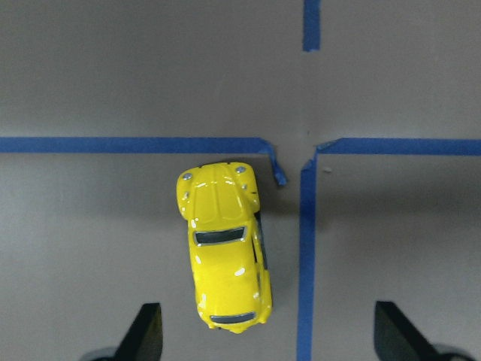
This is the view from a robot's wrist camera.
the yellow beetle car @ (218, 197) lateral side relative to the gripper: left
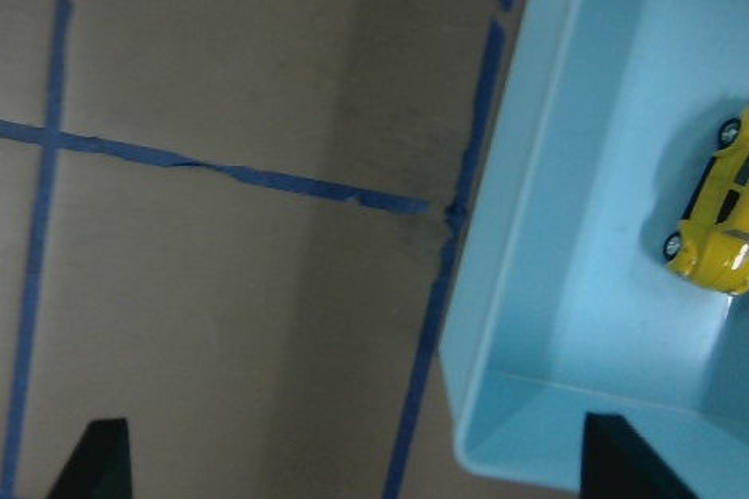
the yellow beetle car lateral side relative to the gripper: right
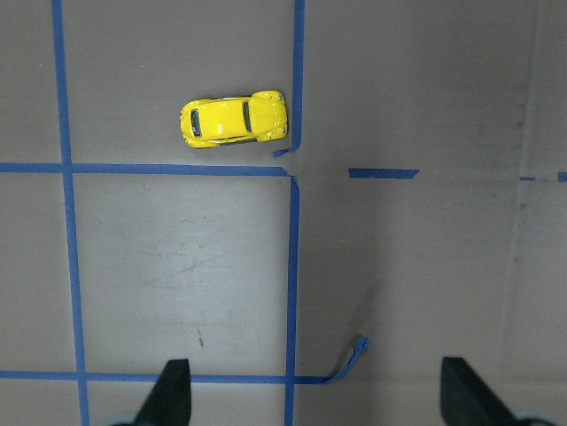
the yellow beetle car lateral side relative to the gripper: left
